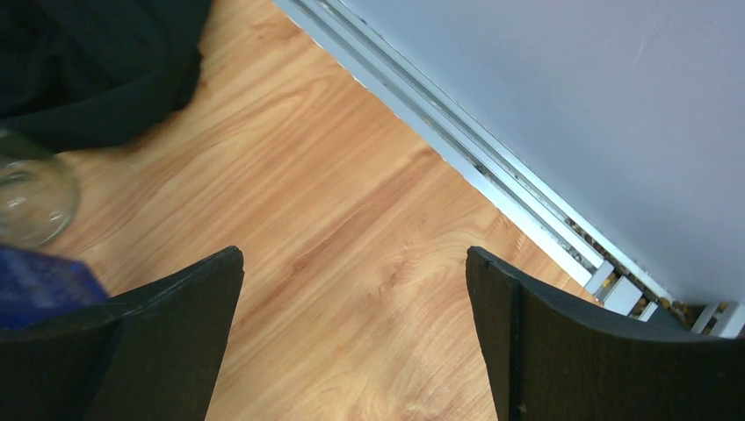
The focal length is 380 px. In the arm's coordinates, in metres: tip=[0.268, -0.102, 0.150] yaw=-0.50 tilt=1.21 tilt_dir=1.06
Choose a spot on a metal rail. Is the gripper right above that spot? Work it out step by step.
Metal rail: pixel (492, 175)
Spot straight below the gripper: (353, 297)
Error right in the image ≈ 0.123 m
Error up in the image ≈ 0.111 m
Image right, in the arm's axes = (cos(yaw), sin(yaw)) = (cos(-0.50), sin(-0.50)) = (0.878, -0.479)
Image up, in the arm's axes = (-sin(yaw), cos(yaw)) = (0.479, 0.878)
Move = error right × image right + error up × image up = 0.123 × (0.878, -0.479) + 0.111 × (0.479, 0.878) = (0.161, 0.039) m
New position = tip + move = (0.268, -0.102) + (0.161, 0.039) = (0.429, -0.063) m
Distance to move = √(0.161² + 0.039²) = 0.166 m
Lined up (within 0.02 m)? 0.166 ≥ 0.02, so no
